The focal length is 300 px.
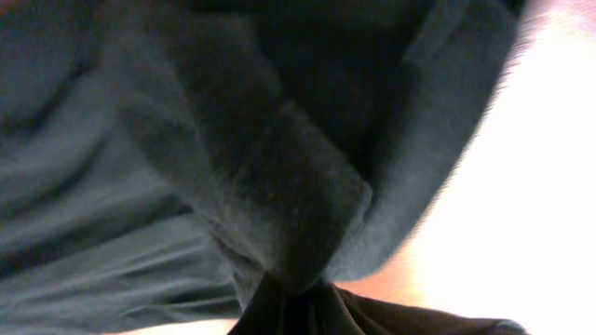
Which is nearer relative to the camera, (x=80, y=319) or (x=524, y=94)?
(x=524, y=94)

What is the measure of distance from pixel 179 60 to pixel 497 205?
0.19 m

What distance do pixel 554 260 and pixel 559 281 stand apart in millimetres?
28

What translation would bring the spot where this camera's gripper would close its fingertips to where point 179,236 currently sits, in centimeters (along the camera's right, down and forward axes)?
(-7.8, 1.3, 10.8)

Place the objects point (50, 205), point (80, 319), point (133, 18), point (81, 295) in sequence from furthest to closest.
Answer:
point (80, 319), point (81, 295), point (50, 205), point (133, 18)

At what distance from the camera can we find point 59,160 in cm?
17.5

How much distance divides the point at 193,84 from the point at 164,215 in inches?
3.65

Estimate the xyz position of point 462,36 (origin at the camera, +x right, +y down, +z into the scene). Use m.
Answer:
(0.073, -0.057, 0.132)

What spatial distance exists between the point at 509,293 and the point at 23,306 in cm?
40.1

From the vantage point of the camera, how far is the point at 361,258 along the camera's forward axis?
201 mm

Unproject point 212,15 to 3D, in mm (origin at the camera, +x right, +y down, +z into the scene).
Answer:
(-36, -67, 133)

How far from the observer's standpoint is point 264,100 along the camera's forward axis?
0.502 feet

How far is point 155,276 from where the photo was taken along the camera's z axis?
0.23 m

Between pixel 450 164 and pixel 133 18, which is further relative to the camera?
pixel 450 164

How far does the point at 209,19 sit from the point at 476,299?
0.26m

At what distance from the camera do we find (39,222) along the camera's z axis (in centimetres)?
20.4

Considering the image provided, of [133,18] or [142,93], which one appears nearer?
[133,18]

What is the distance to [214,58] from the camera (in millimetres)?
143

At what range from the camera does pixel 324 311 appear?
0.206 ft

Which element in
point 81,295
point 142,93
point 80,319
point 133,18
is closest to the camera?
point 133,18

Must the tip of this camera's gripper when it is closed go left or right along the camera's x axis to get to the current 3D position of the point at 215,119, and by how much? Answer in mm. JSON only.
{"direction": "left", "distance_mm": 41}

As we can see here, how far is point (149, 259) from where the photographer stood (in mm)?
218

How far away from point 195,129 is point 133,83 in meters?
0.04

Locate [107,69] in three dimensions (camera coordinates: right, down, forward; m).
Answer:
(-0.092, -0.048, 0.147)

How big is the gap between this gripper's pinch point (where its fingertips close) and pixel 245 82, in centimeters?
9.7

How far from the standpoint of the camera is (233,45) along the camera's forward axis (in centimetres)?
14.0

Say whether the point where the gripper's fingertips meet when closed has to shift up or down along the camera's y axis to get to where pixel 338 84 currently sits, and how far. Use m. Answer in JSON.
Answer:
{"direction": "up", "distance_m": 0.076}
